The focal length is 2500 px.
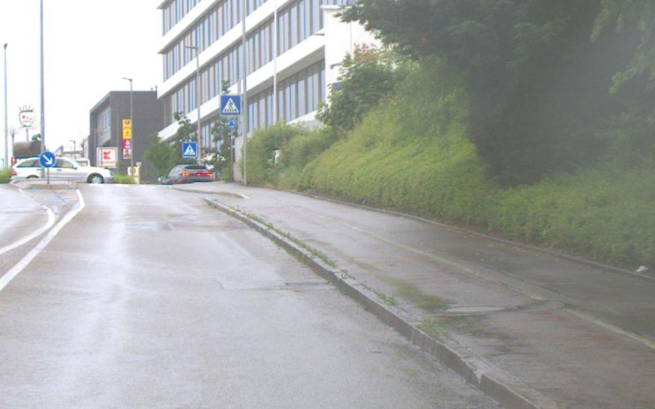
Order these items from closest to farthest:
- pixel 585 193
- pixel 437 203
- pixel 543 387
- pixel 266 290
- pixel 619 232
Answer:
1. pixel 543 387
2. pixel 266 290
3. pixel 619 232
4. pixel 585 193
5. pixel 437 203

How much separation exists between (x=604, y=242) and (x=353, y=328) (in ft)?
29.2

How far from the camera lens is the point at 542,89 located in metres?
37.3

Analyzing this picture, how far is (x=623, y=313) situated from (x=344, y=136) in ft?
184

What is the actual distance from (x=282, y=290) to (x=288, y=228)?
52.7ft

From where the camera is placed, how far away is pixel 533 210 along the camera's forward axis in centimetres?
3487

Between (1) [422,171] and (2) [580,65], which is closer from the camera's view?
(2) [580,65]

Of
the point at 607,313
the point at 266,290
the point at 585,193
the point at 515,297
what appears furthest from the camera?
the point at 585,193

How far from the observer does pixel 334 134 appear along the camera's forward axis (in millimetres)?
76472

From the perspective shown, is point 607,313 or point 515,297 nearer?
point 607,313

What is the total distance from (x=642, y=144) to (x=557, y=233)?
1.97m

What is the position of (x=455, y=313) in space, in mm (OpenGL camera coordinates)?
(1049, -890, -20606)

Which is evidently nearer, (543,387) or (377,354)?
(543,387)

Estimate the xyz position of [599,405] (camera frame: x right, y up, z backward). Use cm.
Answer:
(148, -109, -1368)

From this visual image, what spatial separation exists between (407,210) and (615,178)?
15.1 metres

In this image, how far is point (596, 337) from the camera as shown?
701 inches

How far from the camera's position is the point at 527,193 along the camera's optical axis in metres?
36.4

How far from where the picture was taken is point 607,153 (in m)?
36.4

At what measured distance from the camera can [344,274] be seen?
29.2 m

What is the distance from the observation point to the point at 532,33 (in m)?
36.7

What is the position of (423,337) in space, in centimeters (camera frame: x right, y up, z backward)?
(75, -104, -1969)

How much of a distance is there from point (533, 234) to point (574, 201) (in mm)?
2654

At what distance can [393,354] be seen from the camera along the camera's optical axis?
1816 centimetres
